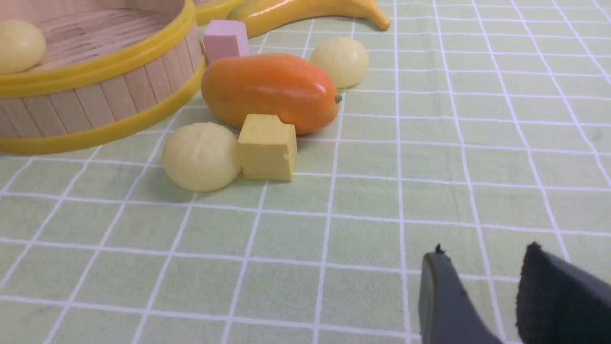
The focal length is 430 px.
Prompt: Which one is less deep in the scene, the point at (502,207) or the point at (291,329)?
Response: the point at (291,329)

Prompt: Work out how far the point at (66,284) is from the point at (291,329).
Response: 13.9cm

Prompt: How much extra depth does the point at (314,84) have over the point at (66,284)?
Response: 5.0cm

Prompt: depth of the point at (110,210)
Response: 29.7cm

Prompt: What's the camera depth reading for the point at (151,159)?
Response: 33.2cm

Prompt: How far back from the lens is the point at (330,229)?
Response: 27.3cm

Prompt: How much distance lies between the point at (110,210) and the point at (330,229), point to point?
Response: 15.2cm

